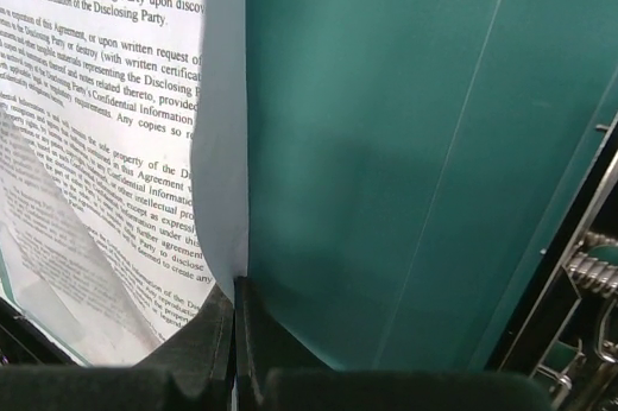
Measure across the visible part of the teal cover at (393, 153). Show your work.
True span: about 7.5 cm
Endpoints: (248, 153), (593, 153)
Apparent span = 593 - 248 = 345 px
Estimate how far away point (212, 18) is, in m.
0.11
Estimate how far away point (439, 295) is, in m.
0.11
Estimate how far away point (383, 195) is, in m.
0.11
